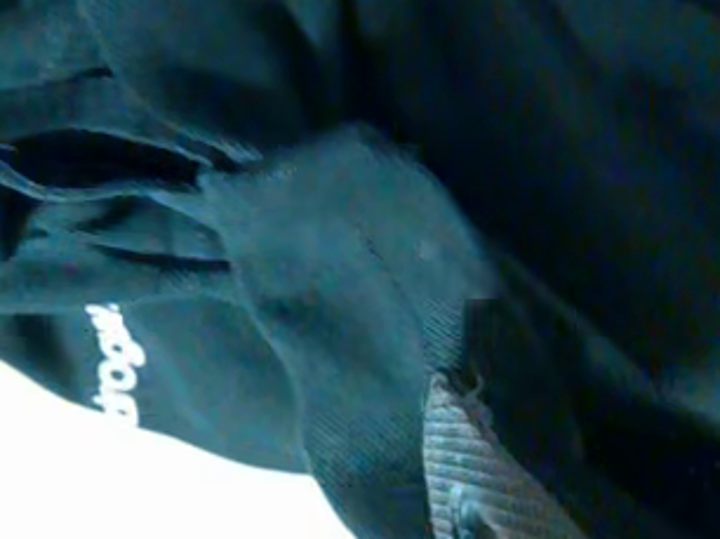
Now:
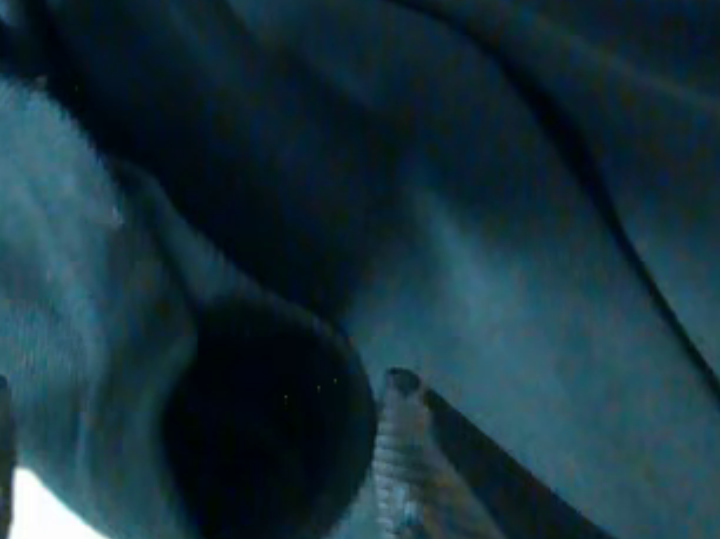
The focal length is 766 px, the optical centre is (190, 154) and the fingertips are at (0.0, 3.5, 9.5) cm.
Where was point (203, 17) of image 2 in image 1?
[544, 34]
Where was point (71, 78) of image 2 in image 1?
[386, 110]
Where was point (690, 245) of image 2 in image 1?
out of view
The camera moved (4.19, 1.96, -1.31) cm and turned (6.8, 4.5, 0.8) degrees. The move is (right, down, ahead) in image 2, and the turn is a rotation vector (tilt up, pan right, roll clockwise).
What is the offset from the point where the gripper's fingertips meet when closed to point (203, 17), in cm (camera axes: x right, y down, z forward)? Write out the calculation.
Same point in image 1: (544, 34)
Lens distortion: small
With the camera's turn undone = (544, 34) rotated by (-6.8, -4.5, -0.8) degrees = (469, 124)
Disparity in x = 469 - 203 = 266 px
Pixels from centre = 469 - 190 = 279 px
Depth = (focal length × move right - pixels from centre × move ahead) / disparity = (766 × 4.19 - 279 × (-1.31)) / 266 = (3209.54 - (-365.49)) / 266 = 3575.03 / 266 = 13.4 cm
Right of the camera = (x - centre x) × depth / focal length = (203 - 190) × 13.4 / 766 = 0.2 cm
Down from the camera = (y - centre y) × depth / focal length = (17 - 154) × 13.4 / 766 = -2.4 cm
From the fingertips = (right, down, depth) - fingertips = (0.2, -2.4, 13.4) - (0.0, 3.5, 9.5) = (0.2, -5.9, 3.9) cm
Would the fingertips close on that exact spot? no
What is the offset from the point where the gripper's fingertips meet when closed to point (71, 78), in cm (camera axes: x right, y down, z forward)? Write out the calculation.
Same point in image 1: (386, 110)
Lens distortion: small
With the camera's turn undone = (386, 110) rotated by (-6.8, -4.5, -0.8) degrees = (323, 199)
Disparity in x = 323 - 71 = 252 px
Pixels from centre = 323 - 190 = 133 px
Depth = (focal length × move right - pixels from centre × move ahead) / disparity = (766 × 4.19 - 133 × (-1.31)) / 252 = (3209.54 - (-174.23)) / 252 = 3383.77 / 252 = 13.4 cm
Right of the camera = (x - centre x) × depth / focal length = (71 - 190) × 13.4 / 766 = -2.1 cm
Down from the camera = (y - centre y) × depth / focal length = (78 - 154) × 13.4 / 766 = -1.3 cm
From the fingertips = (right, down, depth) - fingertips = (-2.1, -1.3, 13.4) - (0.0, 3.5, 9.5) = (-2.1, -4.8, 3.9) cm
Would the fingertips close on that exact spot? no
